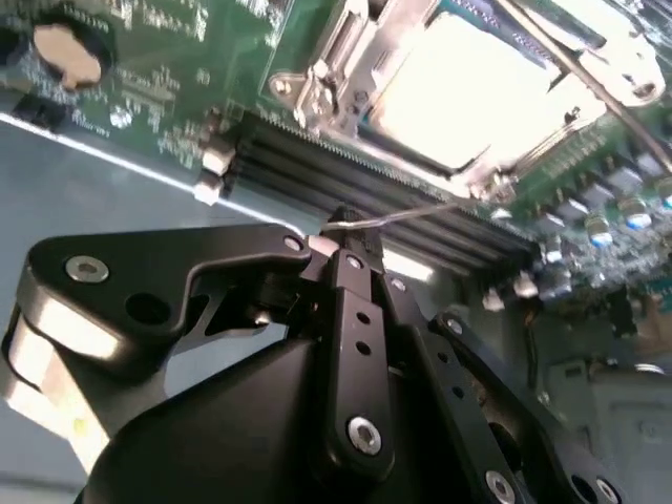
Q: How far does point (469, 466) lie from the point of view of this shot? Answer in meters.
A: ~0.066 meters
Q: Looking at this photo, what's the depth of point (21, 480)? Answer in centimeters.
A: ~11.6 centimeters
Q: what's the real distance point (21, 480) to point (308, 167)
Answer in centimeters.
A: ~13.4 centimeters
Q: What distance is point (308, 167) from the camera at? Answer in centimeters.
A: ~16.5 centimeters
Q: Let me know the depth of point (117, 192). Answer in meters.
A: ~0.165 meters
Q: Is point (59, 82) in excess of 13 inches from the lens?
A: no
